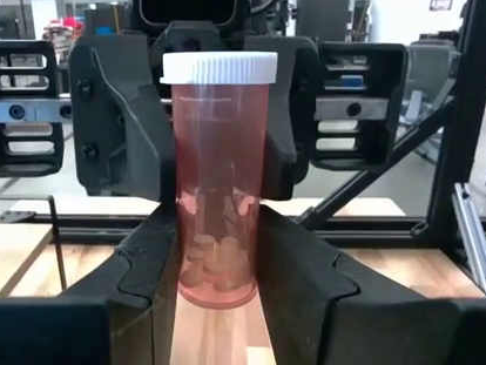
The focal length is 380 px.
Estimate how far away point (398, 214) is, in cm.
67.8
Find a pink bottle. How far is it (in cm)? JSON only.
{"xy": [220, 81], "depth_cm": 9.0}
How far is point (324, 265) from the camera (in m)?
0.07
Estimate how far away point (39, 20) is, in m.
4.83
